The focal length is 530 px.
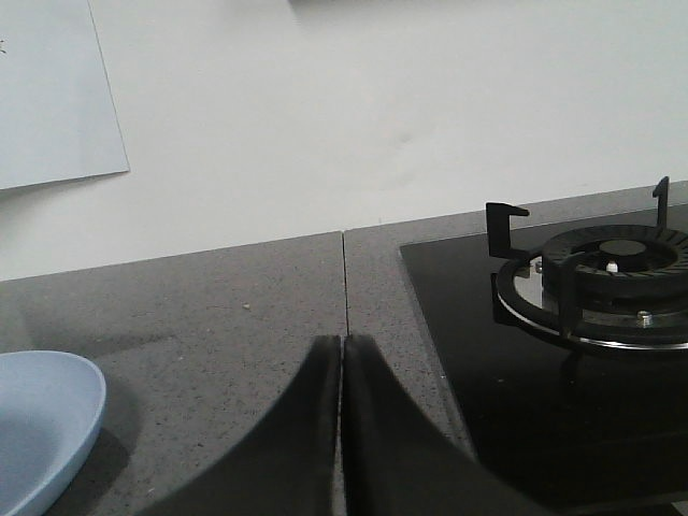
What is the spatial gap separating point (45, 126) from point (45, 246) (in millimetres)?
147

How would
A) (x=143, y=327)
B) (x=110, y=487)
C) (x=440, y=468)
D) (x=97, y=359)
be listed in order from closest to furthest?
(x=440, y=468) → (x=110, y=487) → (x=97, y=359) → (x=143, y=327)

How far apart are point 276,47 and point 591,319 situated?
0.414 meters

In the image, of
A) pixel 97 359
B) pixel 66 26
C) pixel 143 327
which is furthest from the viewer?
pixel 66 26

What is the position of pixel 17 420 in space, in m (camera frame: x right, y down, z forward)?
(-0.204, 0.112, 0.333)

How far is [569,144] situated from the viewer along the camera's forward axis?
1.970ft

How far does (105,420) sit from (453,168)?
1.421 ft

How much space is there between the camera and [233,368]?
14.47 inches

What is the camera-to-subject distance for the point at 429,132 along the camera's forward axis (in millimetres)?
595

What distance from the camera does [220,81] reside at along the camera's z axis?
22.80 inches

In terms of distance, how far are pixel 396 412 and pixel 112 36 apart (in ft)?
1.956

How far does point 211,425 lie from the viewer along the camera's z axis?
31.0 centimetres

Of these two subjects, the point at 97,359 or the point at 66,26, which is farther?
the point at 66,26

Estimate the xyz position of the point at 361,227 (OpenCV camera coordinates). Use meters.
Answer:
(0.019, -0.015, 0.632)

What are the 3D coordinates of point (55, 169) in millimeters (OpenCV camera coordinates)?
(-320, -78, 590)

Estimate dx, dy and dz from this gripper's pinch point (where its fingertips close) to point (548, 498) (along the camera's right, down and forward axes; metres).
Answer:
(0.083, 0.077, 0.102)

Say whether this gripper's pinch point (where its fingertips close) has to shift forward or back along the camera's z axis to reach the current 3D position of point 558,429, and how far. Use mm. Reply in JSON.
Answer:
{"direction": "forward", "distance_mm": 138}

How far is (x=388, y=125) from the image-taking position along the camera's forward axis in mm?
593

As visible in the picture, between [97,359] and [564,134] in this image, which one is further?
[564,134]

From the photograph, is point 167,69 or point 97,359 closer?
point 97,359

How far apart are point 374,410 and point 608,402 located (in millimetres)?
232

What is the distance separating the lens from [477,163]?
23.88 inches

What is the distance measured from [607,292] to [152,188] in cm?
48.7

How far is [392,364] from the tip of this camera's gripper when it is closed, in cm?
23.0

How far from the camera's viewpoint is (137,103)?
587 mm

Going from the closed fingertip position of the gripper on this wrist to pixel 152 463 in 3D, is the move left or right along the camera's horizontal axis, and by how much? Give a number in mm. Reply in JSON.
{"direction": "left", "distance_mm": 103}

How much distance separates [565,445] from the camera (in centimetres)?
24.8
